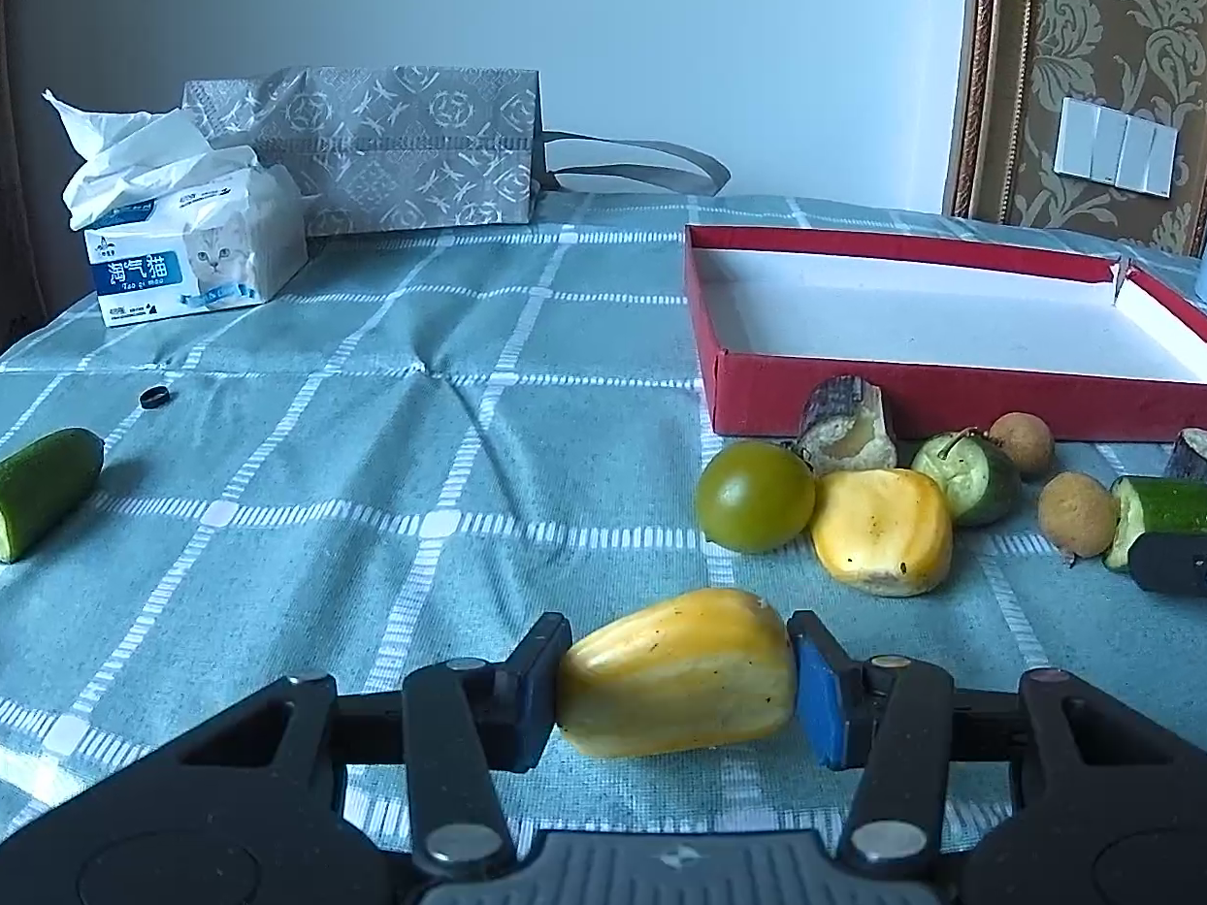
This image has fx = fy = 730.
Prompt: Do you know how wide the green tomato at [753, 489] is in m? Just the number.
Response: 0.035

Prompt: At what distance from the camera does the shallow red box at [963, 332] appear in m? Just the number.
Response: 0.378

Prompt: Judging from the image, how far is the green tomato at [753, 489] from the shallow red box at [963, 332] in m? Just the number.
Response: 0.231

